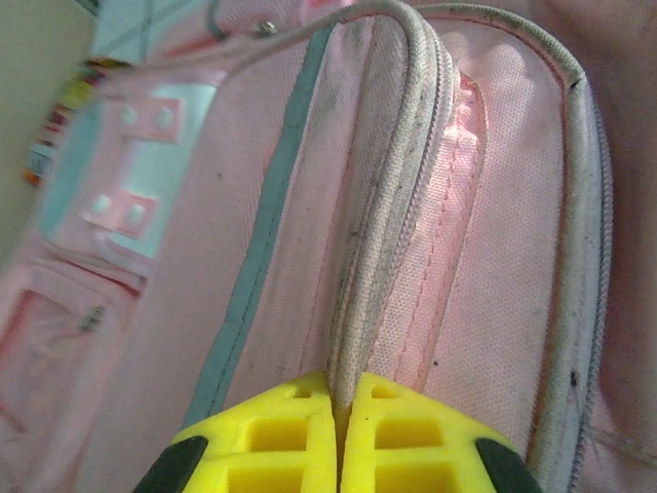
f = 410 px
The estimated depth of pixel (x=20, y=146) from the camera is 42.0 cm.
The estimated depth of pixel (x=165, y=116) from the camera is 24.2 cm.
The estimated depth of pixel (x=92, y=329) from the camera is 22.4 cm.
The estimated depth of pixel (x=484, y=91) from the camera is 11.6 cm.
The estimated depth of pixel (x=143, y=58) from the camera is 41.6 cm.
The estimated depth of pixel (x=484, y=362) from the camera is 9.5 cm.
